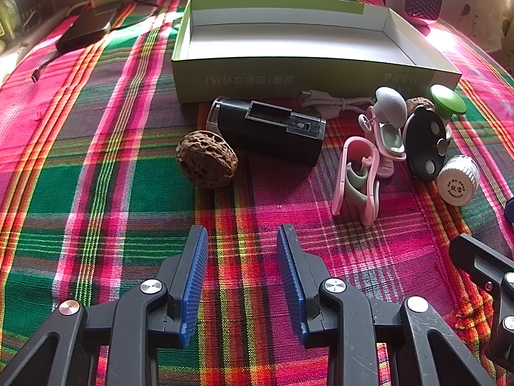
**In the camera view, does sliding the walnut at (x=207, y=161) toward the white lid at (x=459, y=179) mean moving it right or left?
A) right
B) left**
A) right

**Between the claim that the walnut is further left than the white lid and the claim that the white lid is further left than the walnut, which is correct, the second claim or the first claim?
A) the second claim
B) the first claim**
B) the first claim

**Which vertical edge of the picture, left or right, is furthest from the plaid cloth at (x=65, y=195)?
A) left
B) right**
B) right

